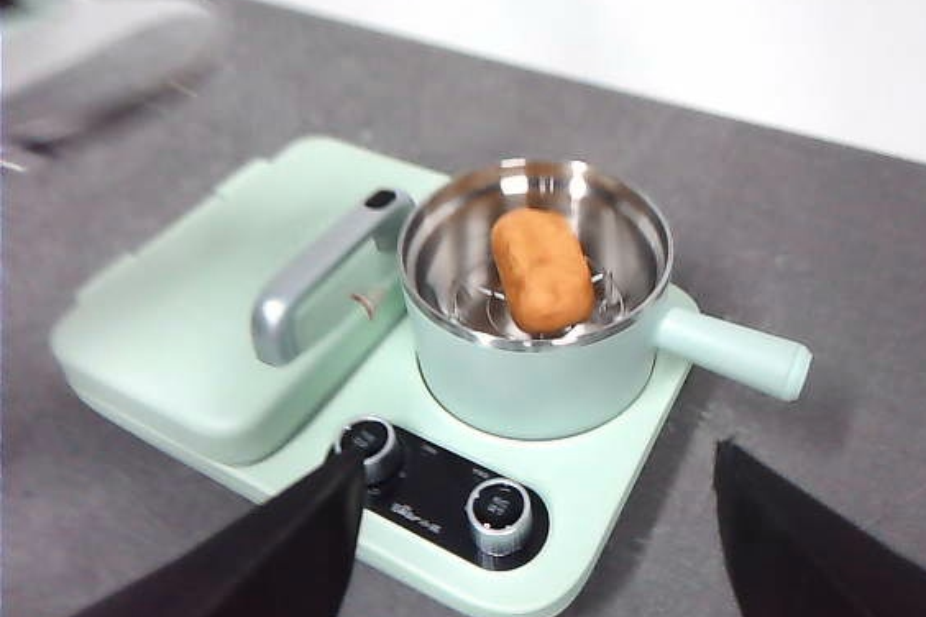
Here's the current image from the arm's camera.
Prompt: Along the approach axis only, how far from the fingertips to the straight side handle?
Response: About 0.249 metres.

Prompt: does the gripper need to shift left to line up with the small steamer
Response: Yes.

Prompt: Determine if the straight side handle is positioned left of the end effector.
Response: No.

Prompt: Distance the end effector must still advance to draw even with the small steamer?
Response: About 0.314 metres.

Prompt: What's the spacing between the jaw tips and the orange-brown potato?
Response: About 0.286 metres.

